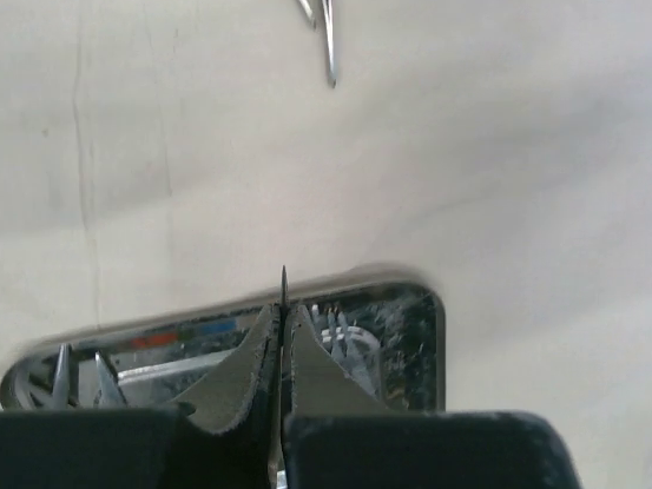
<question>Q: distance between pixel <453, 106> and pixel <156, 218> (centimeters)? Round it. Write numbers in words.</question>
<answer>sixteen centimetres</answer>
<question>Q: distance between pixel <495, 326> and pixel <217, 138> (centimeters)? Round it. Write numbers in words.</question>
<answer>twenty-one centimetres</answer>
<question>Q: distance between pixel <416, 308> and pixel <280, 111> (centimeters)? Round it. Write numbers in words.</question>
<answer>fourteen centimetres</answer>
<question>What's the distance from my viewpoint to pixel <453, 106> (centimeters)? Round it. Write numbers in words.</question>
<answer>twenty-three centimetres</answer>
